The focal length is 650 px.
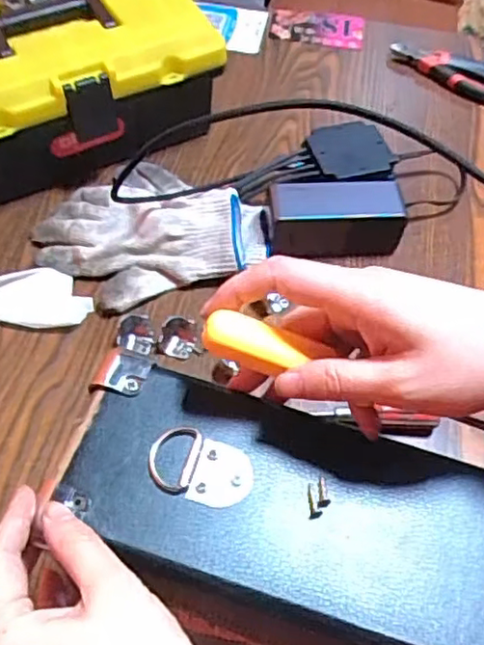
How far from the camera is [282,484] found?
290mm

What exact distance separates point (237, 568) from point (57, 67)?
48.8 cm

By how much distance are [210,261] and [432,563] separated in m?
0.377

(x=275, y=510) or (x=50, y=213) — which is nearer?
(x=275, y=510)

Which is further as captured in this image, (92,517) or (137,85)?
(137,85)

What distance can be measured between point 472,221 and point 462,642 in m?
0.500

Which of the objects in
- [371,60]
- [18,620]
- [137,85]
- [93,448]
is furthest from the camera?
[371,60]

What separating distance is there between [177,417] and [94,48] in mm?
437

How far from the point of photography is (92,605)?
8.86 inches

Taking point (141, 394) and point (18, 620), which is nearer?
point (18, 620)

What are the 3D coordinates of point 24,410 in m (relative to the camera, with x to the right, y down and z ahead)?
(-0.178, 0.072, 0.528)

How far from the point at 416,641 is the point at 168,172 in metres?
0.516

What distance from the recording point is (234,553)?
0.271m

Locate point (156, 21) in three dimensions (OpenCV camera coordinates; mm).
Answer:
(-81, -283, 623)

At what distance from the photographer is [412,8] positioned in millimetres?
1449

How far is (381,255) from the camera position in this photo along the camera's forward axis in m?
0.647

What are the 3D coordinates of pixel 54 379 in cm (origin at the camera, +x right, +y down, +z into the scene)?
(-15.8, 4.8, 54.4)

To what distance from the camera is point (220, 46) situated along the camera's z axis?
629 millimetres

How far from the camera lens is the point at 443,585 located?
0.898ft

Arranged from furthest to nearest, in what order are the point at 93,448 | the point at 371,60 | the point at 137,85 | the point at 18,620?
1. the point at 371,60
2. the point at 137,85
3. the point at 93,448
4. the point at 18,620

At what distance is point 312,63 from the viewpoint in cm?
80.7

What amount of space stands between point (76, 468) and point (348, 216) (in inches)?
15.62

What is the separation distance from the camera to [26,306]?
570mm
